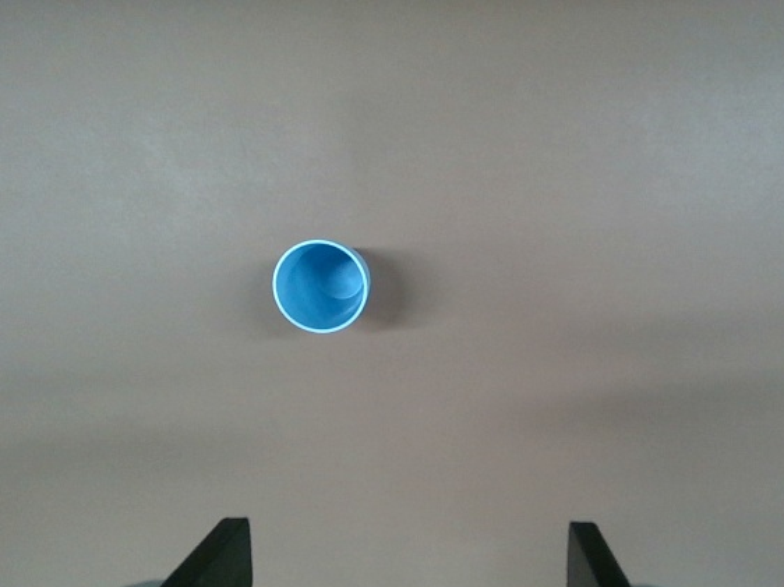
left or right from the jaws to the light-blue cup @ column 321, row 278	left
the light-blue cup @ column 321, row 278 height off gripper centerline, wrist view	0.074 metres up
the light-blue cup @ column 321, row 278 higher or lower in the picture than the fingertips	higher
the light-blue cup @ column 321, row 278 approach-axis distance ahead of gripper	0.395 metres
